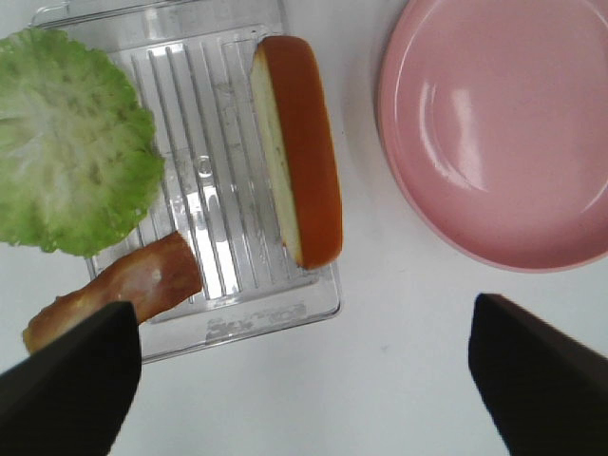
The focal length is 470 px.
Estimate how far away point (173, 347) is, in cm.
31.0
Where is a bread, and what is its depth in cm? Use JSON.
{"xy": [299, 161], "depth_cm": 17.2}
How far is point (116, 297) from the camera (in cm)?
27.0
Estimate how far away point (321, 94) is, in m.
0.18
